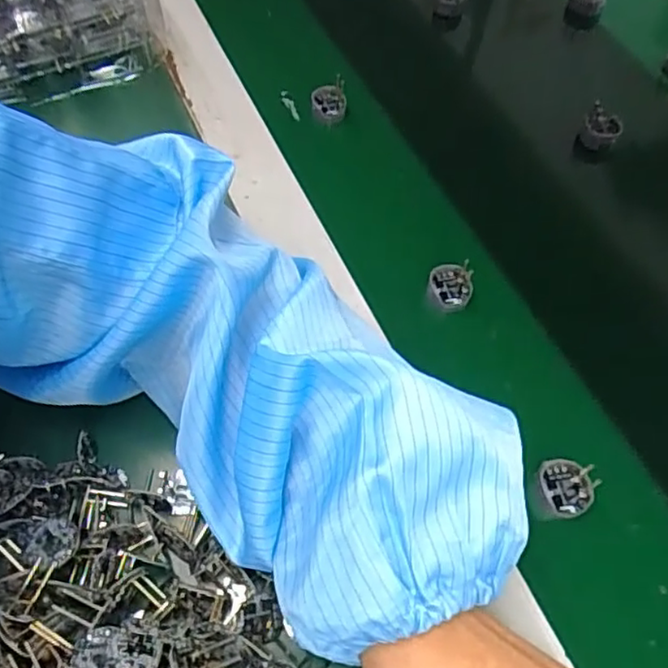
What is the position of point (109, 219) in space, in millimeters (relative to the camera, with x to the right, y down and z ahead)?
(-105, -54, 292)

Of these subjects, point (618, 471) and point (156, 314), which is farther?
point (618, 471)

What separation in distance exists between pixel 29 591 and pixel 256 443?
0.422ft

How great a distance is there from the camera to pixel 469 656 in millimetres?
250

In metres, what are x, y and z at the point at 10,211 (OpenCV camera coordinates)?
(-0.132, -0.050, 0.250)

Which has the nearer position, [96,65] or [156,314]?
[156,314]

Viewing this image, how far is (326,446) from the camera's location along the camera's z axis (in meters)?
0.282

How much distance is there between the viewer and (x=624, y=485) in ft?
1.196

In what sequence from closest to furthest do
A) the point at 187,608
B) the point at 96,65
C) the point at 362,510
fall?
1. the point at 362,510
2. the point at 187,608
3. the point at 96,65

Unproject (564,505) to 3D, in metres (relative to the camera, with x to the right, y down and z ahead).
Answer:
(0.118, 0.089, 0.345)

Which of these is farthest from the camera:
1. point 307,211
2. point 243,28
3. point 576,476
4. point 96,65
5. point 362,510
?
point 243,28

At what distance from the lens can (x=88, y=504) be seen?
325 mm

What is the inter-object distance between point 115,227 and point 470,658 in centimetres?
23.7

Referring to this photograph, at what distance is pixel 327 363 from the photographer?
10.68 inches

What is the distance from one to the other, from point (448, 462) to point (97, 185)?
0.194 meters

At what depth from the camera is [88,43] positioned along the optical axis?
1.638ft

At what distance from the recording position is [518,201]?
3.523 feet

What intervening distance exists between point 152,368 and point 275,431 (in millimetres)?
87

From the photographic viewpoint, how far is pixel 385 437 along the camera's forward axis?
0.840ft

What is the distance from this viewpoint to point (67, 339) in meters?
0.300

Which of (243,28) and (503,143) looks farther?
(503,143)

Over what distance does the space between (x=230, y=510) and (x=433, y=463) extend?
0.342ft

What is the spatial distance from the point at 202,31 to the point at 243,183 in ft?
0.617
